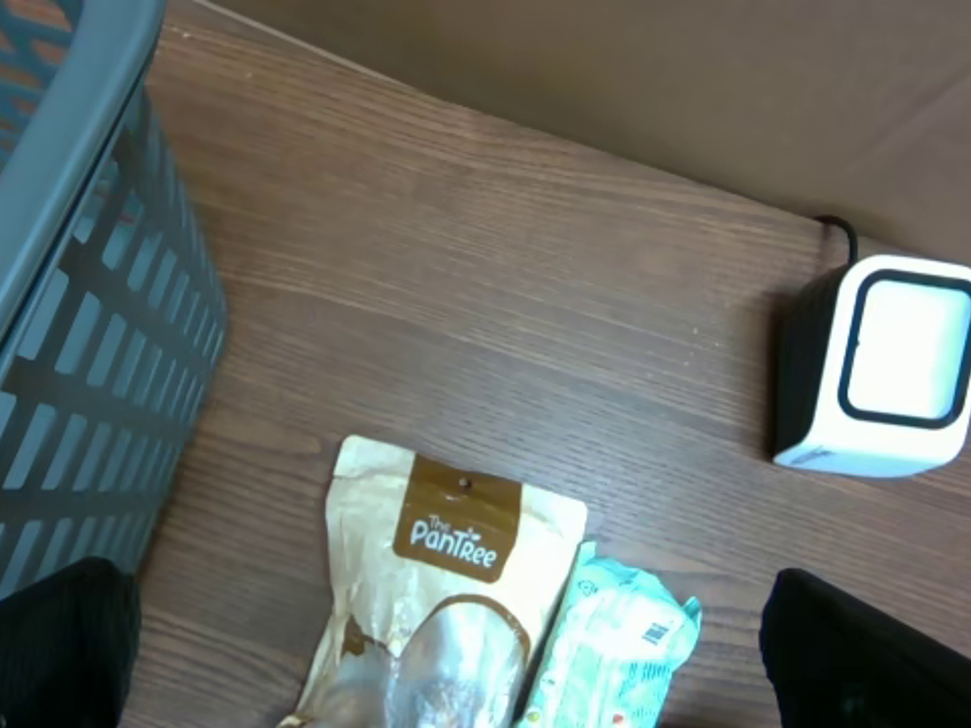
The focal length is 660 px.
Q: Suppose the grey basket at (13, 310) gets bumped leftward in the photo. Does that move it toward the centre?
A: No.
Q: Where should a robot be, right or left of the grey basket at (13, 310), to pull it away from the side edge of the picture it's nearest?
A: Right.
